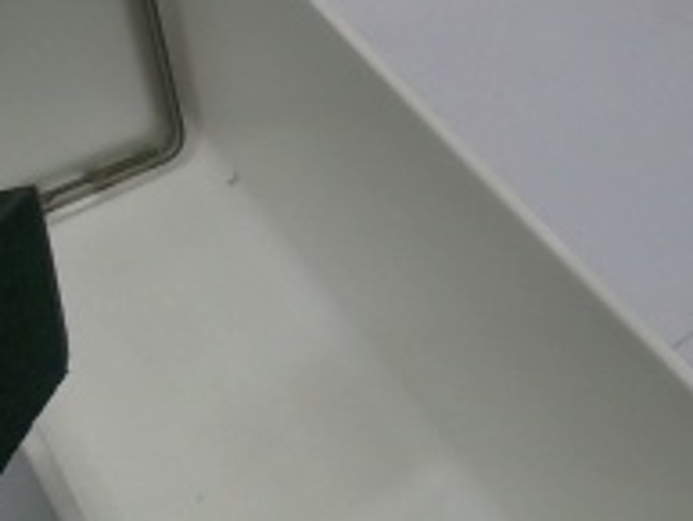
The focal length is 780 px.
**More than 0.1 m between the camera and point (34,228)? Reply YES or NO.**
NO

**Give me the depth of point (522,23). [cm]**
33.3 cm.

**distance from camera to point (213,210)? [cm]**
Estimated at 25.5 cm.

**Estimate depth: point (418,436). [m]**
Close to 0.214 m.

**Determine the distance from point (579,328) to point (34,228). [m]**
I get 0.100 m.

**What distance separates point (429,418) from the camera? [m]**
Maybe 0.215 m.

